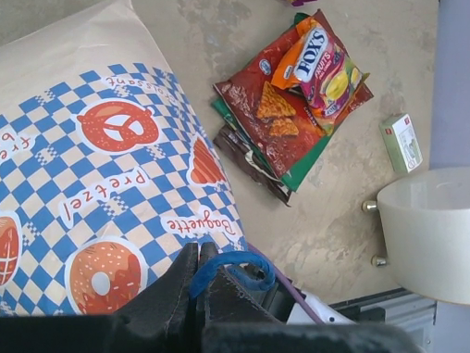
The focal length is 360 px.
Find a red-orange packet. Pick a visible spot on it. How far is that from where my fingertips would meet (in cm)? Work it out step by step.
Where the fingertips would meet: at (200, 248), depth ≈ 14.8 cm
Red-orange packet: at (276, 110), depth ≈ 54.8 cm
Forward = object depth - fingertip depth = 54.8 - 14.8 = 40.0 cm
Right of the fingertips ≈ 9.3 cm
Down from the fingertips ≈ -14.2 cm
Total distance = √(forward² + right² + down²) = √(40.0² + 9.3² + (-14.2)²) = 43.5 cm
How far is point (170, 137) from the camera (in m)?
0.26
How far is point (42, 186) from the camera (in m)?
0.22
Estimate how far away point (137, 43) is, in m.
0.29
